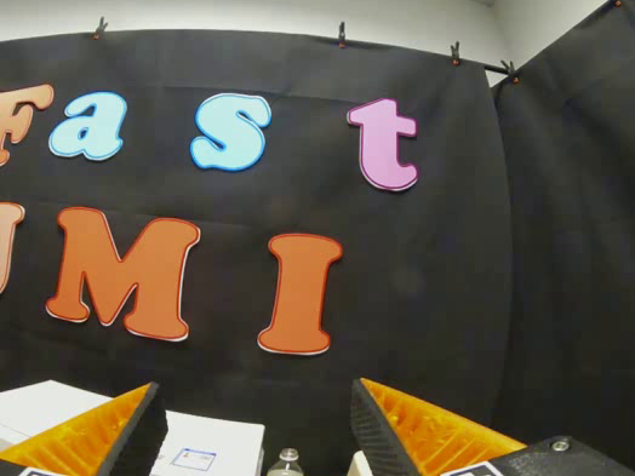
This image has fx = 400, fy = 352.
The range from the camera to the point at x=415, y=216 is 926 mm.
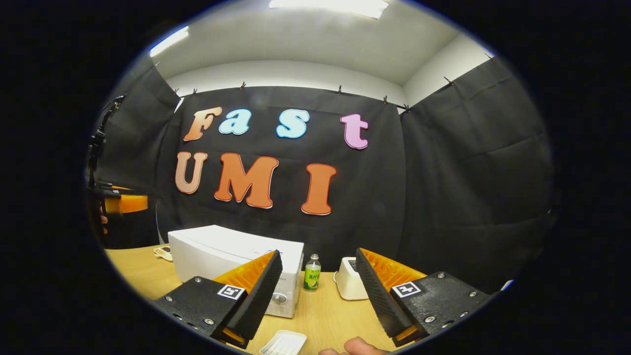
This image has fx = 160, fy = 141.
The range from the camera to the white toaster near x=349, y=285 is 450 mm.
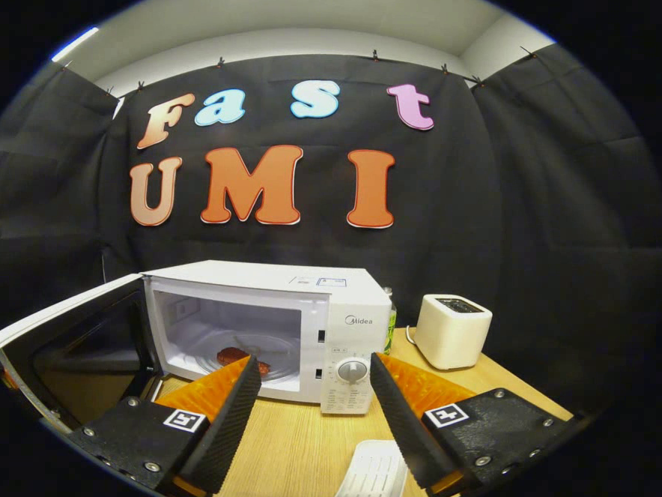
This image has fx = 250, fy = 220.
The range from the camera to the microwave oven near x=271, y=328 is 595 mm.
